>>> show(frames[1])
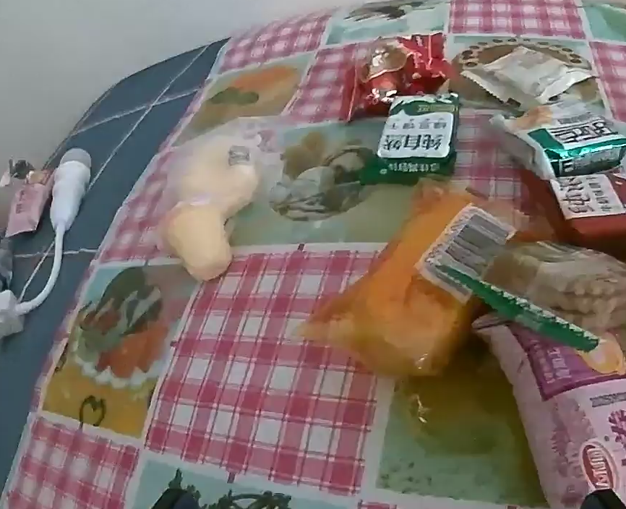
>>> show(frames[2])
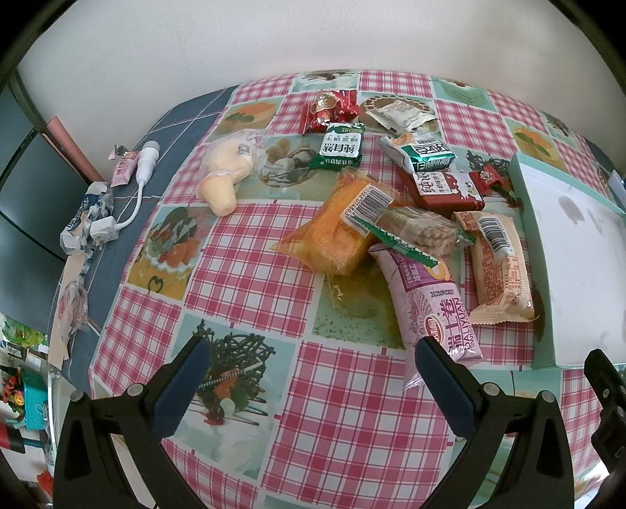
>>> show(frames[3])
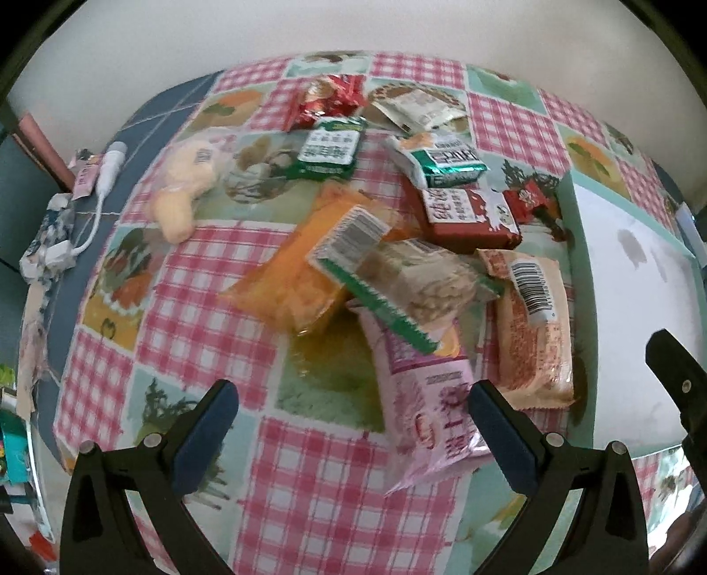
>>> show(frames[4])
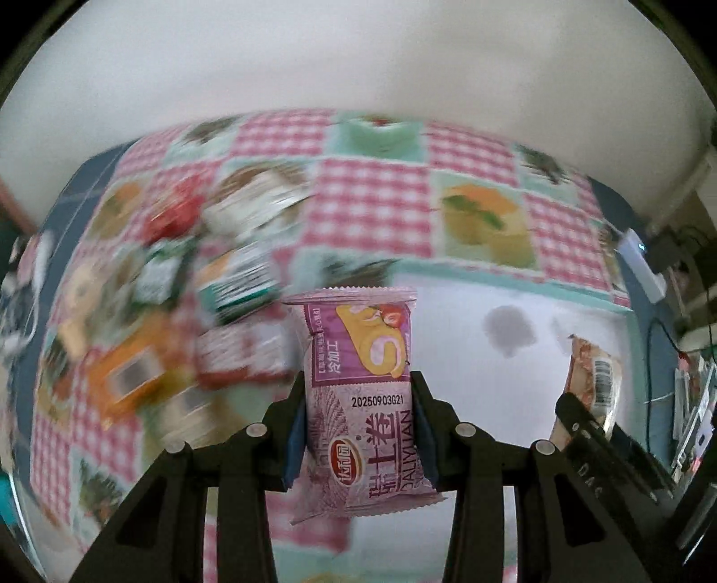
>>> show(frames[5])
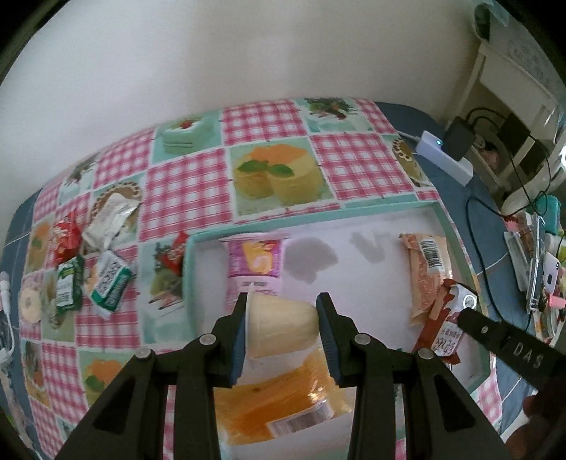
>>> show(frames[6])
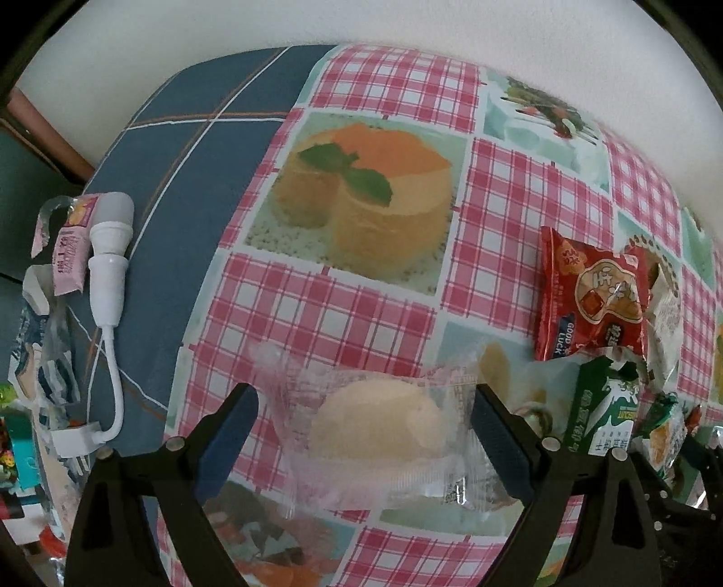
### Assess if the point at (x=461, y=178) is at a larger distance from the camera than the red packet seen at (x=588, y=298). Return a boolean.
True

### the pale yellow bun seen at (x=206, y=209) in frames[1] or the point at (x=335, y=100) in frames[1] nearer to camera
The pale yellow bun seen at (x=206, y=209) in frames[1].

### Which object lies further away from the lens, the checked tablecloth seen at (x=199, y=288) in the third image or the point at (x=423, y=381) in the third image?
The checked tablecloth seen at (x=199, y=288) in the third image.

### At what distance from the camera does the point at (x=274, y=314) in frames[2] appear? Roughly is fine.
Approximately 0.19 m.

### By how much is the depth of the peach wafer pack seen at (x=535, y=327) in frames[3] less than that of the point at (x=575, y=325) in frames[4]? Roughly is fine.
0.10 m.

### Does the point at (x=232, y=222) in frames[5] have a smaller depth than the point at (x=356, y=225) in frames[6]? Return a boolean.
False

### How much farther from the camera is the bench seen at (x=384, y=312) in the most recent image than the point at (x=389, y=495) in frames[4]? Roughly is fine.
0.06 m.

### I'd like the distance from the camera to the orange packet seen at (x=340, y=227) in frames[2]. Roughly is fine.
Approximately 0.16 m.

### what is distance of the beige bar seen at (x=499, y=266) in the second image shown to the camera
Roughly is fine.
Approximately 0.13 m.

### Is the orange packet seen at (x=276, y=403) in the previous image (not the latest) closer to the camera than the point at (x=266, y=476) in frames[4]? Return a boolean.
False

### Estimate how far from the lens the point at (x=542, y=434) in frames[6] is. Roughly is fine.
Approximately 0.12 m.

